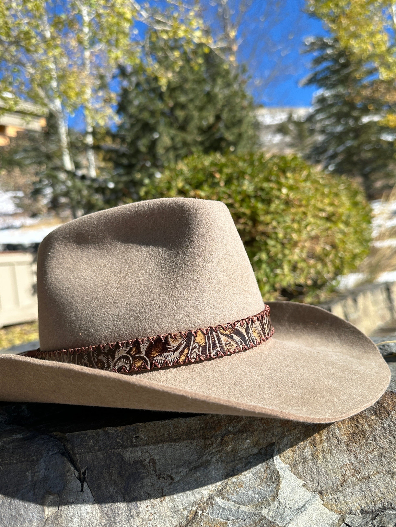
the hat crown at pixel (143, 273) depth estimate (cm): 48.1
the floral tooled leather band at pixel (169, 347) depth estimate (cm): 45.0
the point at (107, 449) depth estimate (cm): 45.2
the point at (174, 427) depth estimate (cm): 46.2
